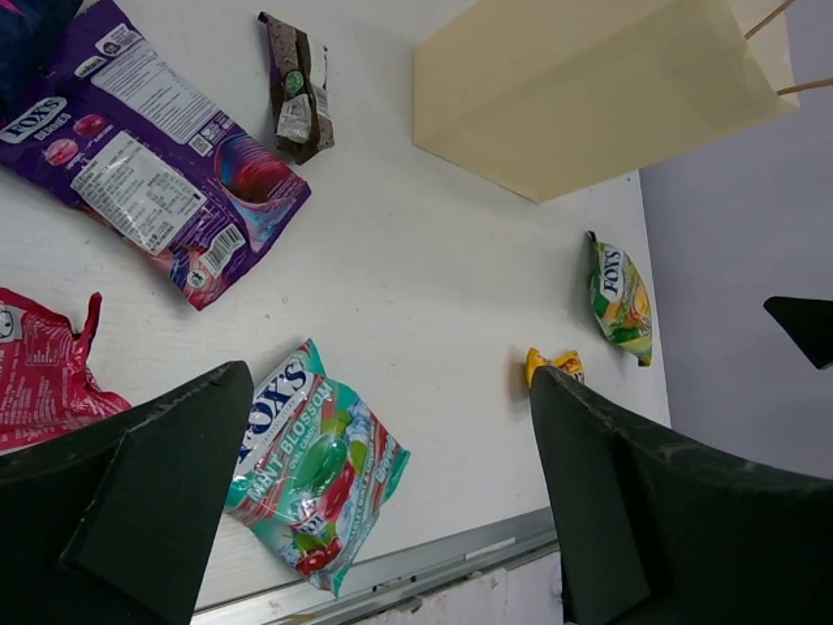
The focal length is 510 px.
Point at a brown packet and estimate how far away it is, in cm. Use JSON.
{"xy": [296, 55], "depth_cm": 39.7}
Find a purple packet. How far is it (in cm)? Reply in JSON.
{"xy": [117, 136], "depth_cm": 29.6}
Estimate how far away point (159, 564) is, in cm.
9.7
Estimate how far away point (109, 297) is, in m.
0.311
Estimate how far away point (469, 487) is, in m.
0.484
